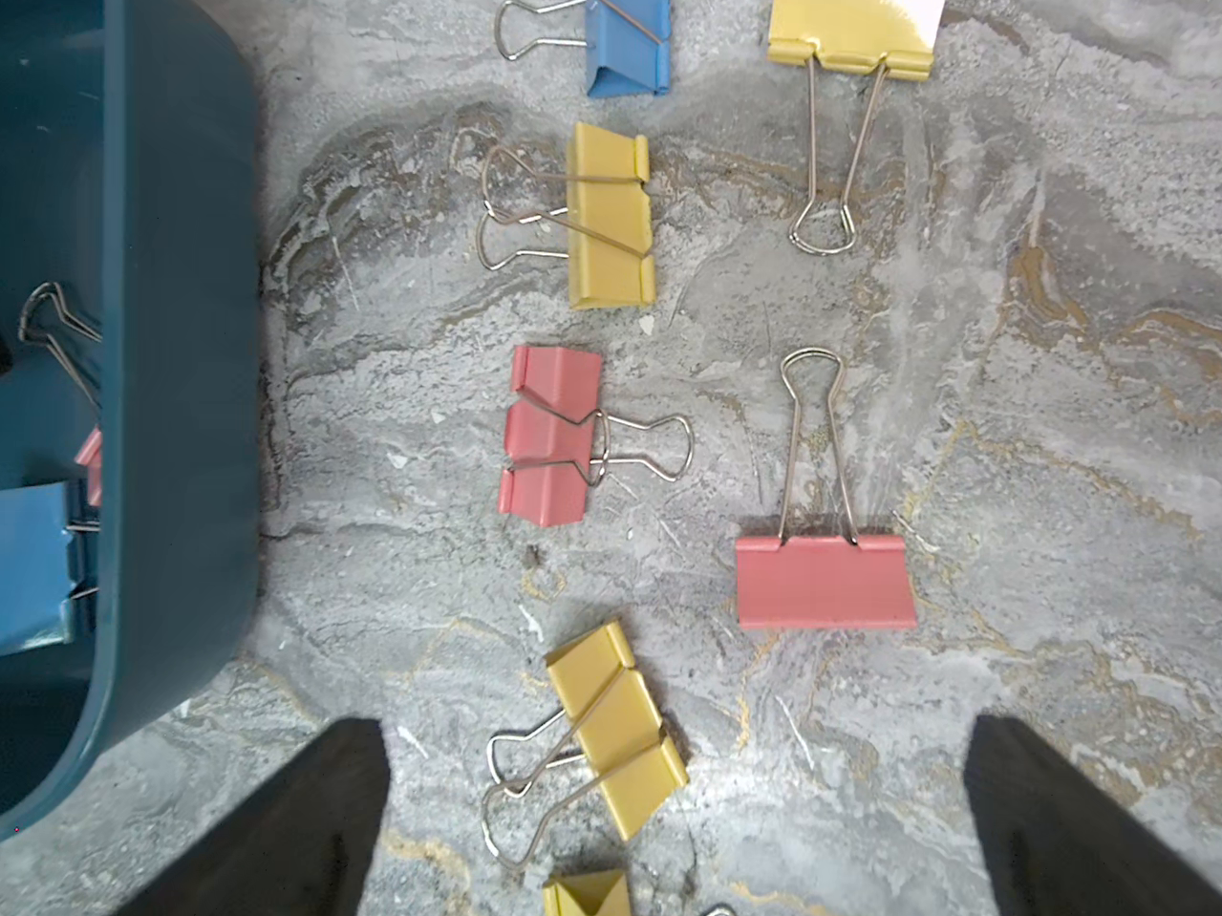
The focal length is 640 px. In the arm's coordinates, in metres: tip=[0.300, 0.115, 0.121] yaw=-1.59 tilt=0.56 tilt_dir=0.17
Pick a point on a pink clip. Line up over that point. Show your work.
Pink clip: pixel (810, 582)
Spot straight below the gripper: (726, 587)
Gap right in the image ≈ 0.026 m
Gap up in the image ≈ 0.004 m
Image right, in the arm's axes = (cos(yaw), sin(yaw)) = (cos(-1.59), sin(-1.59)) = (-0.019, -1.000)
Image up, in the arm's axes = (-sin(yaw), cos(yaw)) = (1.000, -0.019)
Move = gap right × image right + gap up × image up = 0.026 × (-0.019, -1.000) + 0.004 × (1.000, -0.019) = (0.004, -0.026) m
Target = tip + move = (0.300, 0.115) + (0.004, -0.026) = (0.304, 0.089) m
Length of the move = √(0.004² + (-0.026)²) = 0.026 m
Lined up already (within 0.02 m)? 0.026 ≥ 0.02, so no
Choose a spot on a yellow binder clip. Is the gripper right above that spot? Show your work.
Yellow binder clip: pixel (607, 216)
Spot straight below the gripper: (726, 587)
Gap right in the image ≈ -0.036 m
Gap up in the image ≈ 0.107 m
Image right, in the arm's axes = (cos(yaw), sin(yaw)) = (cos(-1.59), sin(-1.59)) = (-0.019, -1.000)
Image up, in the arm's axes = (-sin(yaw), cos(yaw)) = (1.000, -0.019)
Move = gap right × image right + gap up × image up = -0.036 × (-0.019, -1.000) + 0.107 × (1.000, -0.019) = (0.108, 0.034) m
Target = tip + move = (0.300, 0.115) + (0.108, 0.034) = (0.408, 0.149) m
Length of the move = √(0.108² + 0.034²) = 0.113 m
Lined up (within 0.02 m)? 0.113 ≥ 0.02, so no
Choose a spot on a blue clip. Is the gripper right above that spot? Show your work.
Blue clip: pixel (626, 61)
Spot straight below the gripper: (726, 587)
Gap right in the image ≈ -0.030 m
Gap up in the image ≈ 0.154 m
Image right, in the arm's axes = (cos(yaw), sin(yaw)) = (cos(-1.59), sin(-1.59)) = (-0.019, -1.000)
Image up, in the arm's axes = (-sin(yaw), cos(yaw)) = (1.000, -0.019)
Move = gap right × image right + gap up × image up = -0.030 × (-0.019, -1.000) + 0.154 × (1.000, -0.019) = (0.155, 0.027) m
Target = tip + move = (0.300, 0.115) + (0.155, 0.027) = (0.455, 0.142) m
Length of the move = √(0.155² + 0.027²) = 0.157 m
Lined up (within 0.02 m)? 0.157 ≥ 0.02, so no
